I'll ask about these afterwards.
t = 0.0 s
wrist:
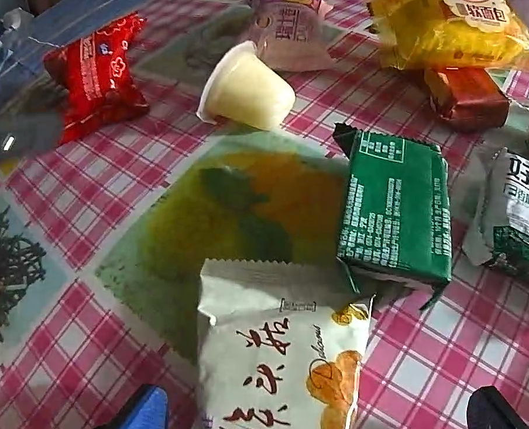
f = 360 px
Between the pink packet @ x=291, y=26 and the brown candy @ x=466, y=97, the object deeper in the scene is the pink packet.
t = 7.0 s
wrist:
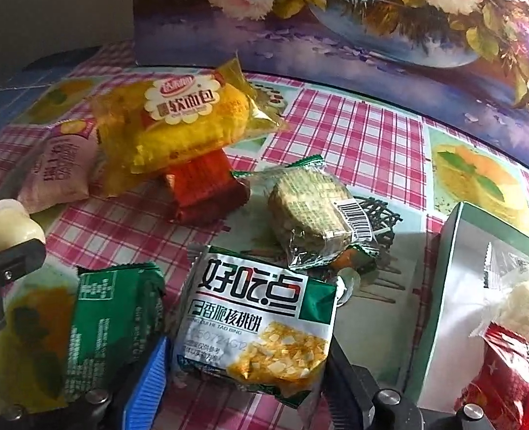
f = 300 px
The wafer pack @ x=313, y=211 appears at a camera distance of 15.3 cm.
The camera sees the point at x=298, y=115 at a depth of 25.9 cm.
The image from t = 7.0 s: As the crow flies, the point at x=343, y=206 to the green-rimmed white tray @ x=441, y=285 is 6.8 cm.
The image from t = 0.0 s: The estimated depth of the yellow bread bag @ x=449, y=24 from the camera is 15.1 cm.
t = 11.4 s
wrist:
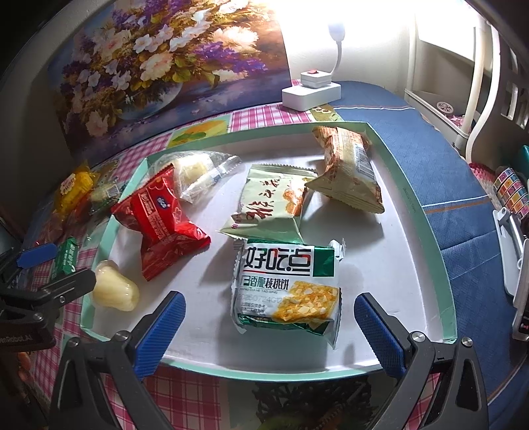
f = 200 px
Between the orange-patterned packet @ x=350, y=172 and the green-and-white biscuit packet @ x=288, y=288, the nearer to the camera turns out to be the green-and-white biscuit packet.
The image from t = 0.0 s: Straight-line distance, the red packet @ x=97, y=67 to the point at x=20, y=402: 18.8 cm.
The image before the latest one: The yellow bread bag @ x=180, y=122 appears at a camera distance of 15.4 cm.
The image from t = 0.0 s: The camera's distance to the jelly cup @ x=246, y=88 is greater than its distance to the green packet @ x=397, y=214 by 5.1 cm.
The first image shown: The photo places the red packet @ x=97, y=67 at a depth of 19.5 cm.
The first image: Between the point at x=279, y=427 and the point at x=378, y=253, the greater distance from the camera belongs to the point at x=378, y=253.
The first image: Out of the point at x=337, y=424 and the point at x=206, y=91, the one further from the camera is the point at x=206, y=91.
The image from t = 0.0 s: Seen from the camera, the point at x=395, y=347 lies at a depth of 12.1 cm.
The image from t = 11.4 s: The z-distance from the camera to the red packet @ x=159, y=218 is 14.2 cm.
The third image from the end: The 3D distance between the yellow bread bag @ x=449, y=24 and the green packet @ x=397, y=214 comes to 11.5 cm.
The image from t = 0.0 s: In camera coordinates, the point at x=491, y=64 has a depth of 17.1 cm.
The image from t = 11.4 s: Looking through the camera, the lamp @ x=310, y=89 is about 27.4 cm away.
